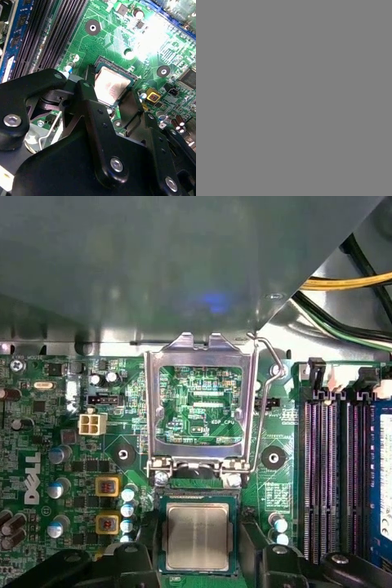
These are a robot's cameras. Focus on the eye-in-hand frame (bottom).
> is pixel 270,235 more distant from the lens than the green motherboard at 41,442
no
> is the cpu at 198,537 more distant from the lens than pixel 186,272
yes
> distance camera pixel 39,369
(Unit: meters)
0.162 m
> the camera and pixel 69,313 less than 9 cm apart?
no
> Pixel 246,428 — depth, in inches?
5.8 in
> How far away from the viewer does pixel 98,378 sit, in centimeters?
15.7 cm
